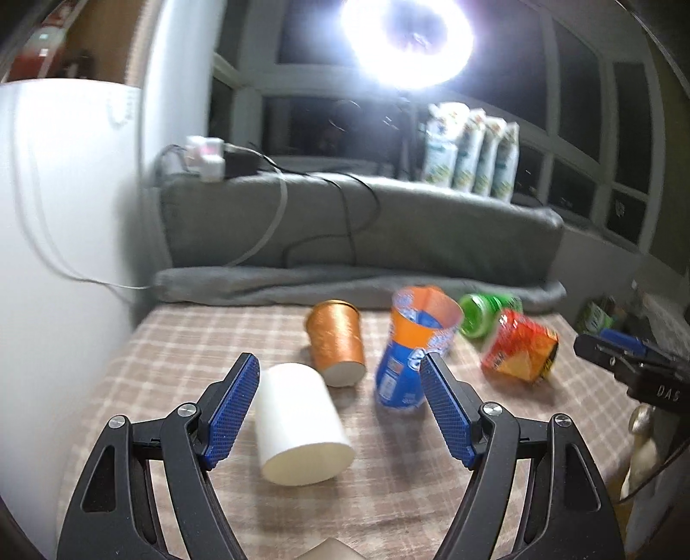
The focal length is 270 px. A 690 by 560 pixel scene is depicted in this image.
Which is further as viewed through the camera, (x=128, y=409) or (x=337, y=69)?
(x=337, y=69)

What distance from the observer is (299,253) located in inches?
17.43

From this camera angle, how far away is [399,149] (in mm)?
454

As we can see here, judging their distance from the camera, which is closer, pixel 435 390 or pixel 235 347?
pixel 435 390

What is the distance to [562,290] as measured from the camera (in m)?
0.447

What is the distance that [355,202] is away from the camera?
1.332 ft

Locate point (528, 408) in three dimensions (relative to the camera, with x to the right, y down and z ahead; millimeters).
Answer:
(242, 157, 253)

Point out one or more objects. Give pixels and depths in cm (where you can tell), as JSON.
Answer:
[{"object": "red cup", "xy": [520, 347], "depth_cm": 27.2}, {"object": "copper cup", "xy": [339, 345], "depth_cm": 27.6}, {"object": "white cup", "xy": [300, 424], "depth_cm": 16.8}, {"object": "white wall", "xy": [52, 259]}]

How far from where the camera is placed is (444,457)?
0.687ft

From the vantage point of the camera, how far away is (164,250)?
41.1cm

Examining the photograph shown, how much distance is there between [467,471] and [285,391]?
0.636 ft

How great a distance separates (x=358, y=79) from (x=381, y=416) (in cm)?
120.7

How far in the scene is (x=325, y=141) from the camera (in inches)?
41.21

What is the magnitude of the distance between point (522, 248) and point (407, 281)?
0.282m

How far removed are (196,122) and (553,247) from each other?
92.0 cm

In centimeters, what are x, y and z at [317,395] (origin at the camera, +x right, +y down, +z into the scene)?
(-1.8, 8.6, 19.9)

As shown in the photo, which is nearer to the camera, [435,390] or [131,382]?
[435,390]

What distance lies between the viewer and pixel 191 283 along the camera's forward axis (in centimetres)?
38.8
